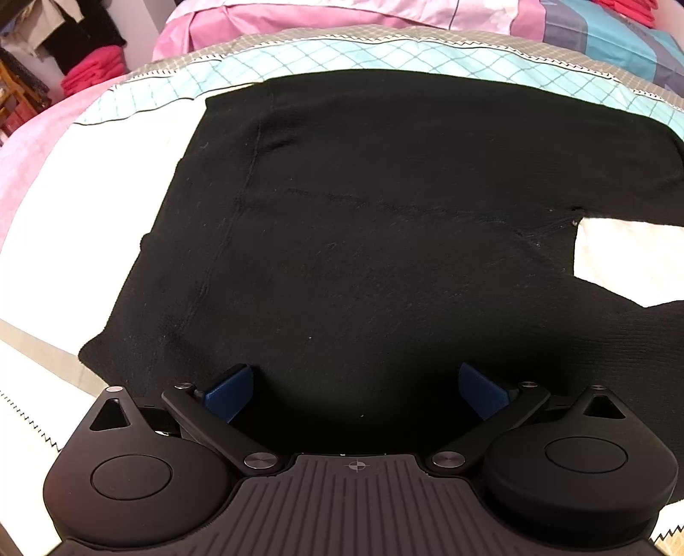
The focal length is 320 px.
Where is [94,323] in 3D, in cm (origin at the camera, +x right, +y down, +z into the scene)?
(-18.8, 2.4, 17.1)

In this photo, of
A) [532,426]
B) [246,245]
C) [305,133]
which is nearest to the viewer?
[532,426]

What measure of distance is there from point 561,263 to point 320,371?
135 millimetres

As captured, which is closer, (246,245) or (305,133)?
(246,245)

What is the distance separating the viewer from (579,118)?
0.196 m

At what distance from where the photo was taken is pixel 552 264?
0.145 meters

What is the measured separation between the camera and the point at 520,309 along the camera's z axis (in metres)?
0.138

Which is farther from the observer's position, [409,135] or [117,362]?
[409,135]

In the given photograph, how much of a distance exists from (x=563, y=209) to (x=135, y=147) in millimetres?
380

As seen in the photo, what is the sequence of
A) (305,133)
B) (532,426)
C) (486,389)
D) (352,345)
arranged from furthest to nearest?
(305,133)
(352,345)
(486,389)
(532,426)

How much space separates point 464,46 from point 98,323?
0.421m

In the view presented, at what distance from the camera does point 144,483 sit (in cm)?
4.4

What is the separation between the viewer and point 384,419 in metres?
0.133

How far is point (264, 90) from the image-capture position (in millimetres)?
234

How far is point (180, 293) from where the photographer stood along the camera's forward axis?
6.51 inches

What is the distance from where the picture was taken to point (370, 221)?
0.166 meters

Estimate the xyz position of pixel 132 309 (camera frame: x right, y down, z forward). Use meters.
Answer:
(-0.144, 0.013, 0.169)

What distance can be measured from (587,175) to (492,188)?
3.30 inches

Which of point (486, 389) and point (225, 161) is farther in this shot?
point (225, 161)

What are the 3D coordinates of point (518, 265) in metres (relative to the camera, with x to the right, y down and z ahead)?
(0.082, -0.012, 0.147)

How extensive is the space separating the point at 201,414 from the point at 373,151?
17.4 centimetres

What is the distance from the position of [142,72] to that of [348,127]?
42.6 cm

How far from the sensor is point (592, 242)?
14.8 cm
